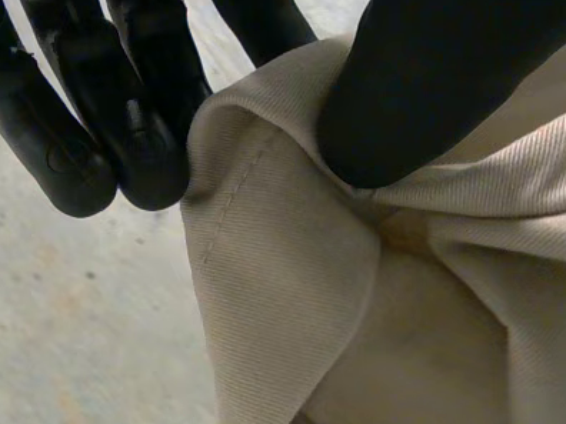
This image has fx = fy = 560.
The distance from the camera to the surface at (42,226) is 65.2 cm.
Of the pair the surface at (32,416) and the surface at (302,9), the one farther out is the surface at (302,9).
The surface at (23,384) has a depth from the camera of 56.7 cm.
From where the picture was taken, the surface at (110,317) is about 60.1 cm away.
In this image, the depth of the surface at (159,249) is roughly 63.8 cm.
The distance separating the surface at (23,384) and the surface at (95,259) is roughly 15.6 cm.
Looking through the camera, the surface at (95,259) is about 63.3 cm away.
